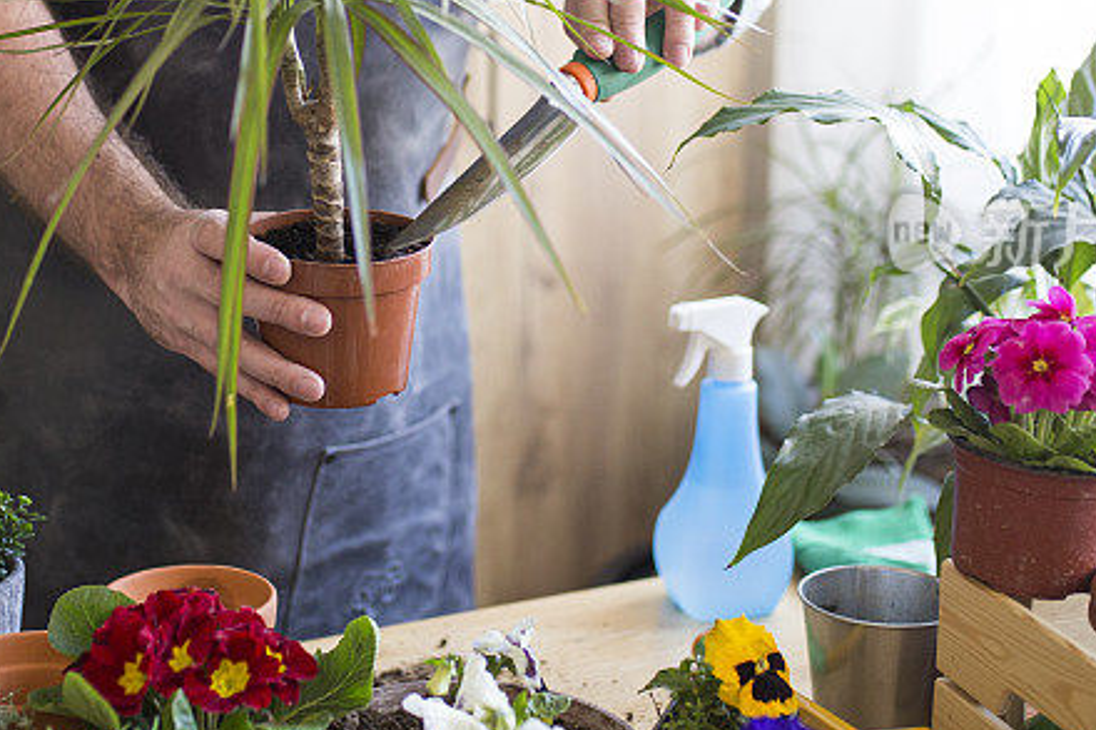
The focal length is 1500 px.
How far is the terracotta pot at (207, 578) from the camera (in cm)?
97.3
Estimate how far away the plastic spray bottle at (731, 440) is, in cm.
122.9
